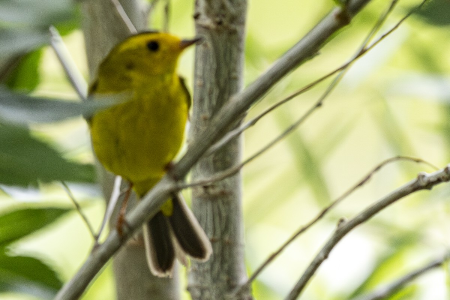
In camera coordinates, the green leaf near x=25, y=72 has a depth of 33 cm.
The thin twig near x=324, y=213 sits 32 cm from the camera.
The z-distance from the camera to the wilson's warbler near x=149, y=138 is 38 cm.
